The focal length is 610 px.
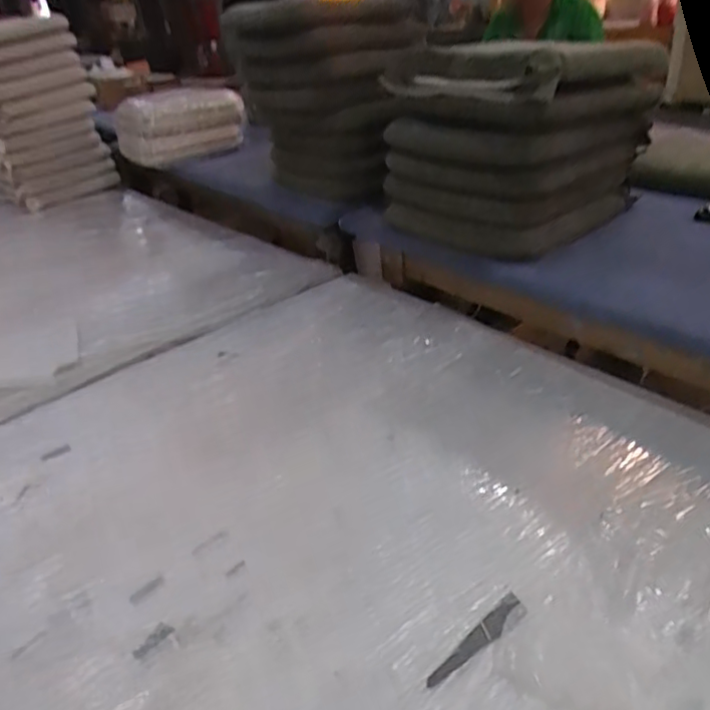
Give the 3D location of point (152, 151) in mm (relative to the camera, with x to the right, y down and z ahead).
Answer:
(-764, -768, 2321)

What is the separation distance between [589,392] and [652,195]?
1.913 ft

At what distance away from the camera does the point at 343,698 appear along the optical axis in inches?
26.91

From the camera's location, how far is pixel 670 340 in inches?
41.70

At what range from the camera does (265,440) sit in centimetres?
106.2

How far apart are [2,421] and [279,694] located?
2.823 feet

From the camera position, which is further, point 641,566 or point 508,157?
point 508,157

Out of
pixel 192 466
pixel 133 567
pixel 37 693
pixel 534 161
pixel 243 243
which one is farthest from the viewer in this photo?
pixel 243 243

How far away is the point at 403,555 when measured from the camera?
84.0 centimetres

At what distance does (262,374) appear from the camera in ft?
4.050

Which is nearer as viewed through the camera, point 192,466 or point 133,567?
point 133,567

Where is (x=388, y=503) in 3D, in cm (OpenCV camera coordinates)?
(5.0, 22.4, 92.1)

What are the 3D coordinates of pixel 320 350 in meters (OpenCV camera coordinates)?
(-0.072, -0.009, 1.285)

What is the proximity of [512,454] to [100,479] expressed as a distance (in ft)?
2.260

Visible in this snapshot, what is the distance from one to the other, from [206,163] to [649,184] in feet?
4.808

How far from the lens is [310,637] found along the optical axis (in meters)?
0.754

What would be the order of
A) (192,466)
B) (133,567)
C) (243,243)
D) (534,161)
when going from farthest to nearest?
(243,243) > (534,161) > (192,466) > (133,567)

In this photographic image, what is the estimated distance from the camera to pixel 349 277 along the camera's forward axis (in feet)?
5.227

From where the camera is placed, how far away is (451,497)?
91.8 cm

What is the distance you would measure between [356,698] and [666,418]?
0.677 metres

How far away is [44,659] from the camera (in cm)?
76.9

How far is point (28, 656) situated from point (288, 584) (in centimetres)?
33.4

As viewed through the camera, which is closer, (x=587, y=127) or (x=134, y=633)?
(x=134, y=633)
